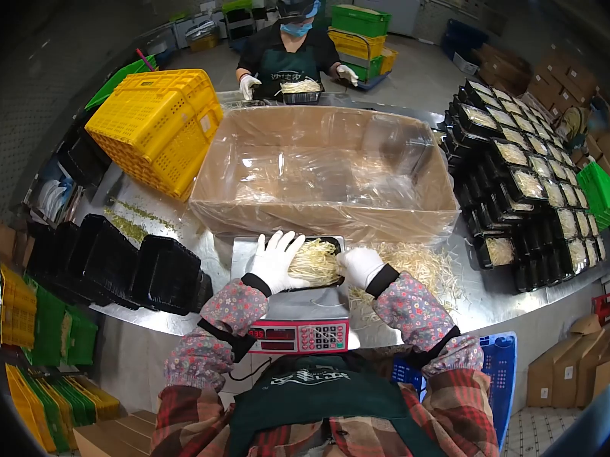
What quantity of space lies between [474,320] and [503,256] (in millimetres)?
260

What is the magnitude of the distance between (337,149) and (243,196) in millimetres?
403

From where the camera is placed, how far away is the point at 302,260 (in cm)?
50.7

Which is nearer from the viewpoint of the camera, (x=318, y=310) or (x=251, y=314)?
(x=251, y=314)

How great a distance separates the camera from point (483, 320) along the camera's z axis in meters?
0.585

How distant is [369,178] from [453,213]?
347 mm

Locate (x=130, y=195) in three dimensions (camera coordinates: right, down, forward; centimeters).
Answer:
(-77.1, -14.1, 81.7)

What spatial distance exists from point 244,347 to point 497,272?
86.3 cm

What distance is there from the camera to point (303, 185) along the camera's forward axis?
80.6 centimetres

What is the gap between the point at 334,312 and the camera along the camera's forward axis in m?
0.529

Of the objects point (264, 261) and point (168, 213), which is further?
point (168, 213)

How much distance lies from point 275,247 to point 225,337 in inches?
9.06

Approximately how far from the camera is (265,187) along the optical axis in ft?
2.626

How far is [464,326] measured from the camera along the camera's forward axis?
22.94 inches

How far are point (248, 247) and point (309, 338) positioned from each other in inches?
11.23

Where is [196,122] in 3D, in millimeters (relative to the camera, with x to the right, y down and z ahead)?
(-365, -348, 664)

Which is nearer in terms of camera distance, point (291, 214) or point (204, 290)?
point (291, 214)

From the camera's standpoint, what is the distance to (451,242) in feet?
2.346

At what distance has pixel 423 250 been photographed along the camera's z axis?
0.669 meters

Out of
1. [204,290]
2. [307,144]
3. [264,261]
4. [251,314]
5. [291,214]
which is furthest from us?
[307,144]

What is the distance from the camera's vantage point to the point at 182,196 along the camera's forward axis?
0.791 meters

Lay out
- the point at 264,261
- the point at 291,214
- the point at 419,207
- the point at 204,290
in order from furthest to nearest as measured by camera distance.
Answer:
the point at 419,207, the point at 204,290, the point at 291,214, the point at 264,261

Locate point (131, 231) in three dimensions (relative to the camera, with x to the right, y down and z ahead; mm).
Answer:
(-687, 15, 739)
